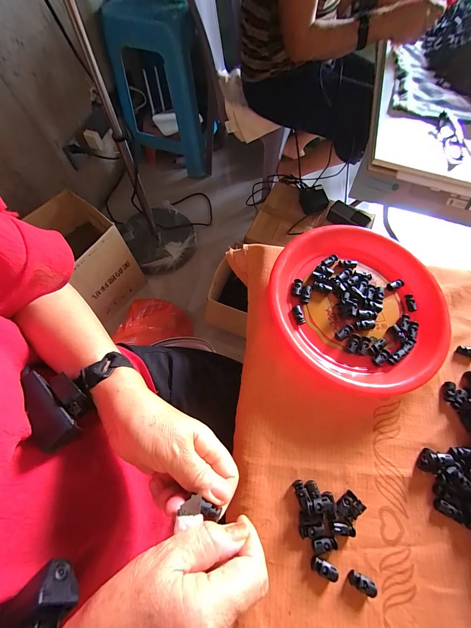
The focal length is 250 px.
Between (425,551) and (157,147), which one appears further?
(157,147)

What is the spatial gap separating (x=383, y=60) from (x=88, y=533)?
1116 millimetres

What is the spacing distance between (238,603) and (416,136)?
31.26 inches

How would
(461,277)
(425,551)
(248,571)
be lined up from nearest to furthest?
(248,571) → (425,551) → (461,277)

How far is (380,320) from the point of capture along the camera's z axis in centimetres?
37.5

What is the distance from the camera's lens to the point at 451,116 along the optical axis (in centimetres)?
55.1

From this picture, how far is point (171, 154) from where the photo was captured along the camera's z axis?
1177 mm

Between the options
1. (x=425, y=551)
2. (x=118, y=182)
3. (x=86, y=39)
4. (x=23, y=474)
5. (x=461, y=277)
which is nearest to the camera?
(x=23, y=474)

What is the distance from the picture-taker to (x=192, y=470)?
8.17 inches

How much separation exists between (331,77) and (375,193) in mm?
414

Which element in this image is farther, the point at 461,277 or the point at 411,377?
the point at 461,277

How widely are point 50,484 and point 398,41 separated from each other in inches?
45.62

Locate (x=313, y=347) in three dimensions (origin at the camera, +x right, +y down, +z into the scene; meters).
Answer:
(0.109, 0.046, 0.355)

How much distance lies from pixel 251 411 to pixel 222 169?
1243 millimetres

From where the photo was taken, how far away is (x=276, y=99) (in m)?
0.861

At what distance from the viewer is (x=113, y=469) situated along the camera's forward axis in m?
0.257

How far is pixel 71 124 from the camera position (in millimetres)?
833

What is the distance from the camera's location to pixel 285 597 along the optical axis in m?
0.268

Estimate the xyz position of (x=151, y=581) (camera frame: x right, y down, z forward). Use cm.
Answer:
(-5.2, 16.5, 15.7)

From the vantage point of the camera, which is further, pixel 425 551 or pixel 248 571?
pixel 425 551

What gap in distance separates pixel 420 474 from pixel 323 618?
0.189 meters

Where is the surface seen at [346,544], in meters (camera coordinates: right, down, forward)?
(0.126, 0.261, 0.288)

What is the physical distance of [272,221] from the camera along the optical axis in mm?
857
